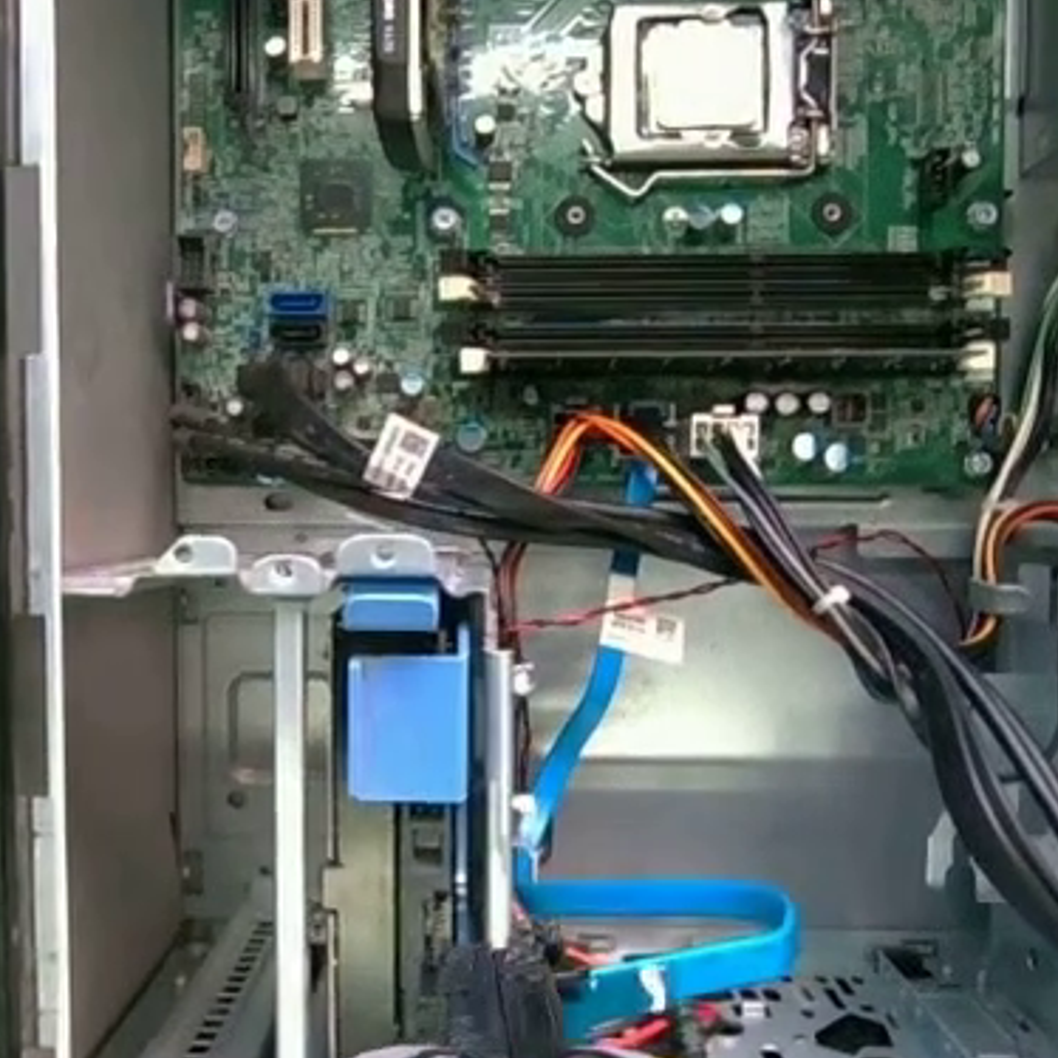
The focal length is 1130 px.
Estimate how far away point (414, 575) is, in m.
0.198
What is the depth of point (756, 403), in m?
0.320
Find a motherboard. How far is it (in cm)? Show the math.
Position in the image: (555, 137)
Endpoints: (179, 176), (1008, 176)
Size in the image = 1008 - 179 = 829 px
Real size ≈ 24.4 cm
Depth = focal length × real size / size in the image = 1130 × 24.4 / 829 = 33.3 cm
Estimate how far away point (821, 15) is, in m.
0.320
